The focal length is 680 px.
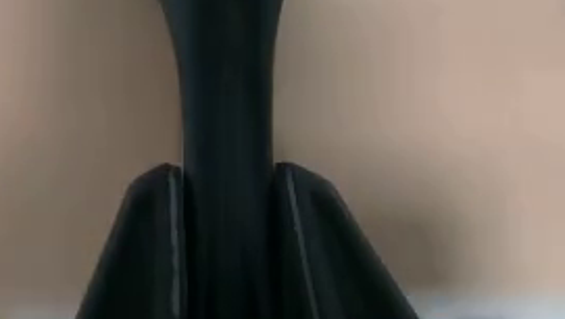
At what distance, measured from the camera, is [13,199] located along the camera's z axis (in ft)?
0.521

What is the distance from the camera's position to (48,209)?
6.22 inches

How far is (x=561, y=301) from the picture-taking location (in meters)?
0.158

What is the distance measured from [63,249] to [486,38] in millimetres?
116

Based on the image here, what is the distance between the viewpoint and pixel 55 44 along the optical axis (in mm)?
174

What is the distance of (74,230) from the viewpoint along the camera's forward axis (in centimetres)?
15.6

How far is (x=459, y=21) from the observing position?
0.181 m

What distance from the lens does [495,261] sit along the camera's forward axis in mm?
158

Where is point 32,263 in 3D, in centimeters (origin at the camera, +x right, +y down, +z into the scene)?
(-5.9, 2.4, 15.3)

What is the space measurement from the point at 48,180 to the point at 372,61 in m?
0.085

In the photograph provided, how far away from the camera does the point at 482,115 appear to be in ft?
0.563

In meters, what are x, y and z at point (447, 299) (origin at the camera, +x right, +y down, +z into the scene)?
(0.035, 0.031, 0.155)

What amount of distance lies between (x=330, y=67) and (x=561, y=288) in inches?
2.87

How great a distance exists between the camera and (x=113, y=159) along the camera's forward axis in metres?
0.163

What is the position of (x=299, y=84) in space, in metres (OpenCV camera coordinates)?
(0.003, -0.018, 0.173)
